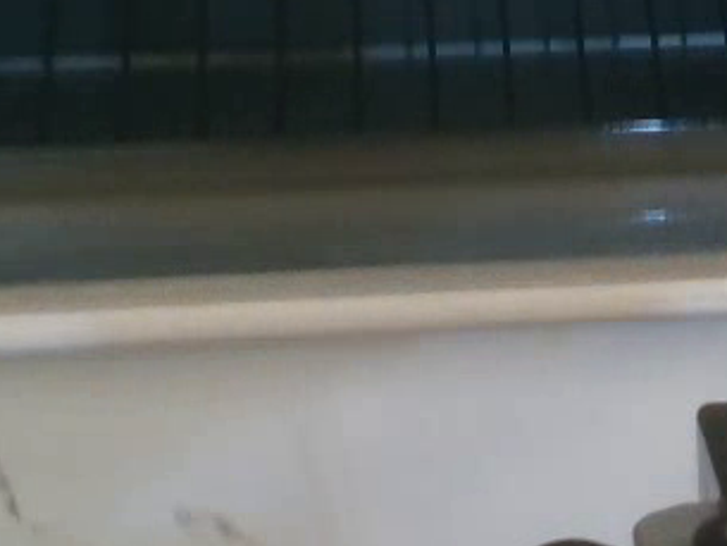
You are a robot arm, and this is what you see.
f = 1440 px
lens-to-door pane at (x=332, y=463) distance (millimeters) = 422
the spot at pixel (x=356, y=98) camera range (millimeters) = 461
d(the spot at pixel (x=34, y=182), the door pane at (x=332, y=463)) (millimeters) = 123
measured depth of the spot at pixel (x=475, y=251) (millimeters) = 408
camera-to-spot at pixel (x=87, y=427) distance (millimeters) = 429
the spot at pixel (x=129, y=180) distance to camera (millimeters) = 442
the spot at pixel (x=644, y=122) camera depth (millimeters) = 453
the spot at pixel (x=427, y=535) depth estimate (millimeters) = 412
